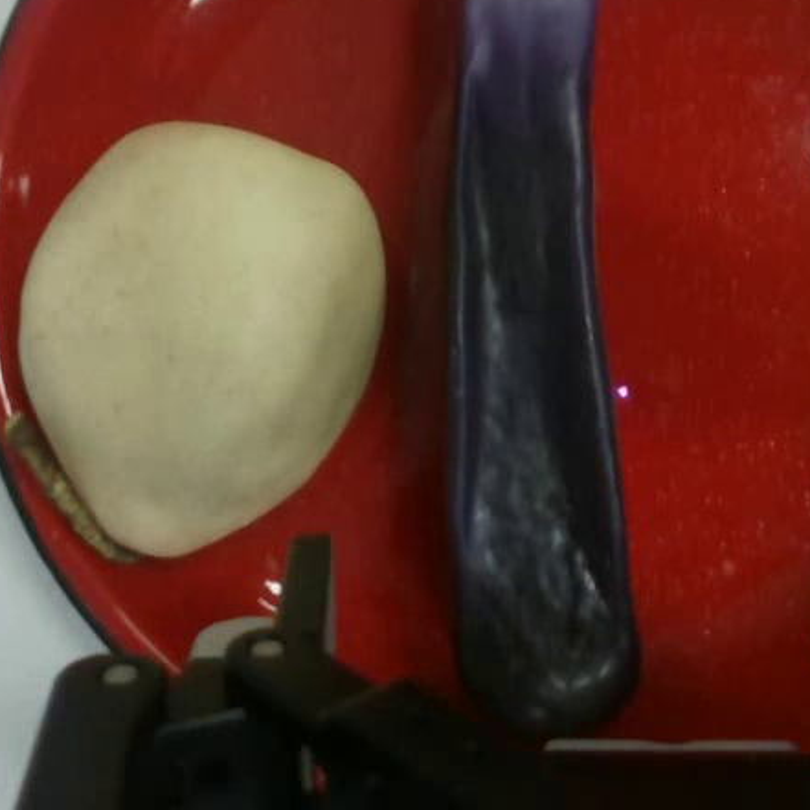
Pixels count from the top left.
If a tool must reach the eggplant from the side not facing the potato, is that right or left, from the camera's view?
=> Right
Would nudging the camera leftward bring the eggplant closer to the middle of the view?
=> No
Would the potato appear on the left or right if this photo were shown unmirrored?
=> Left
